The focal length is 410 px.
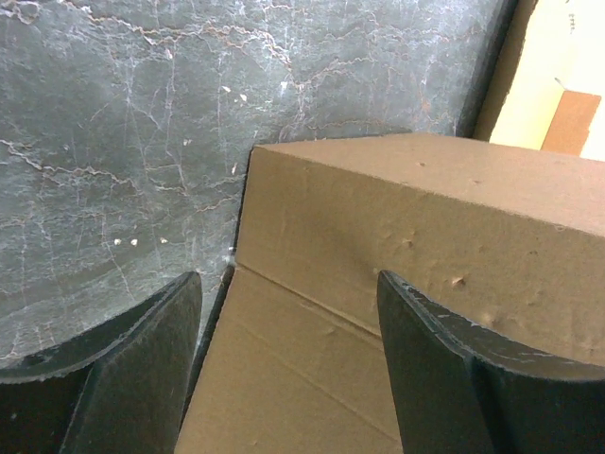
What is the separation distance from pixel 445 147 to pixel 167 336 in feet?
0.68

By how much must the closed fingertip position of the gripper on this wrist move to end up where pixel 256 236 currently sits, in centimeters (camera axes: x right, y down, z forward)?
(-1.7, -1.4, 4.6)

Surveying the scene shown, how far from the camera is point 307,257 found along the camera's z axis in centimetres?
17.9

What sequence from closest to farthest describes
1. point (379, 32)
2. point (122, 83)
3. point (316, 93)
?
point (122, 83) < point (316, 93) < point (379, 32)

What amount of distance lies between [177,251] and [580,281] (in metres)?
0.15

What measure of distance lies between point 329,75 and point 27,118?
148mm

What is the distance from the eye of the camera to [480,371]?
0.07 metres

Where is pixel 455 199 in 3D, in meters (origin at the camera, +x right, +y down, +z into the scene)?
(0.051, -0.009, 0.138)

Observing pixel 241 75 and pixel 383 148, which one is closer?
pixel 241 75

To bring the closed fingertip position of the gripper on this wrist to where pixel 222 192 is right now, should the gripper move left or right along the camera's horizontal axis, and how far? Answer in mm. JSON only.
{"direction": "left", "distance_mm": 31}

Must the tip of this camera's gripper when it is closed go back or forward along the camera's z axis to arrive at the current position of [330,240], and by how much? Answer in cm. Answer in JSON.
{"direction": "forward", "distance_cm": 2.2}

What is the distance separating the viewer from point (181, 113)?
0.516 ft

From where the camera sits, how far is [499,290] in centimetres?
13.4

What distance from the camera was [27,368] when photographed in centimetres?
6.7

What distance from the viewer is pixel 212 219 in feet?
0.62

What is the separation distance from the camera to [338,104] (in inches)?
9.28

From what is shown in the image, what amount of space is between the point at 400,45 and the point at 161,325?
239 millimetres

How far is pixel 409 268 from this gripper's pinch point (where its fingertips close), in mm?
45

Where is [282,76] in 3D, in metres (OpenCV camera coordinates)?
(-0.010, -0.071, 0.193)

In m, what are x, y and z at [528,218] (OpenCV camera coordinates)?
(0.069, -0.002, 0.126)

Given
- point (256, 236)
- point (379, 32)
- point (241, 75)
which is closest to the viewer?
point (241, 75)

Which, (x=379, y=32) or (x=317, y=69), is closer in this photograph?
(x=317, y=69)

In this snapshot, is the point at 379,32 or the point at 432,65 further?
the point at 432,65

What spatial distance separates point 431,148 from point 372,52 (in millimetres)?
67

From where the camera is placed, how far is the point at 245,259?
7.91 inches

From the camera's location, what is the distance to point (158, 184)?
160 millimetres

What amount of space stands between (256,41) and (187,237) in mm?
91
